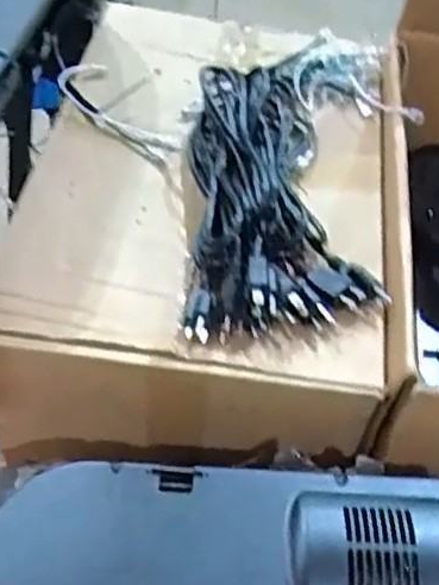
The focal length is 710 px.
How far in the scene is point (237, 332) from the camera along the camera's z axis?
57.0cm

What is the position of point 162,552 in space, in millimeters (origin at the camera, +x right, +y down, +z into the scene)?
(-38, 173, 453)

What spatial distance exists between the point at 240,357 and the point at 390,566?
0.645 ft

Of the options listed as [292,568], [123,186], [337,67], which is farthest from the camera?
[337,67]

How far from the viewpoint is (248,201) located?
0.621 m

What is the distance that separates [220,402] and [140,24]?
1.741 feet

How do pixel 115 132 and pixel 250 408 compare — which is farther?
pixel 115 132

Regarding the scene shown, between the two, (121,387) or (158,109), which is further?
(158,109)

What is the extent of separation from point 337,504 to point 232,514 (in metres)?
0.073

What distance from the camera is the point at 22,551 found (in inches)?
17.77

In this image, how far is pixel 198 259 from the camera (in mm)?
634

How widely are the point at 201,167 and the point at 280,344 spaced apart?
0.246m

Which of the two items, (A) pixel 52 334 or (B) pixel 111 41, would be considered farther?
(B) pixel 111 41

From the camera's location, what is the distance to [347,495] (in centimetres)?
48.0

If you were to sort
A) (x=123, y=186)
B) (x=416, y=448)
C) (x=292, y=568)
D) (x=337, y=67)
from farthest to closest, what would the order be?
(x=337, y=67)
(x=123, y=186)
(x=416, y=448)
(x=292, y=568)

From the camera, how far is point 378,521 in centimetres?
46.3

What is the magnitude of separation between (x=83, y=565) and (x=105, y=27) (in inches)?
24.63

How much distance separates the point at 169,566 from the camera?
445 millimetres

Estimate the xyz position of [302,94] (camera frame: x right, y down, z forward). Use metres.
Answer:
(0.090, -0.210, 0.794)

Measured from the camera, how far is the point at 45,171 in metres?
0.741

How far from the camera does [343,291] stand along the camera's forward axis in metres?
0.589

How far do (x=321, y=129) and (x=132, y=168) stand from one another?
20.7 cm

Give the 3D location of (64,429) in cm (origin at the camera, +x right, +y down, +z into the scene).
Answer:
(-13.5, 12.0, 61.1)
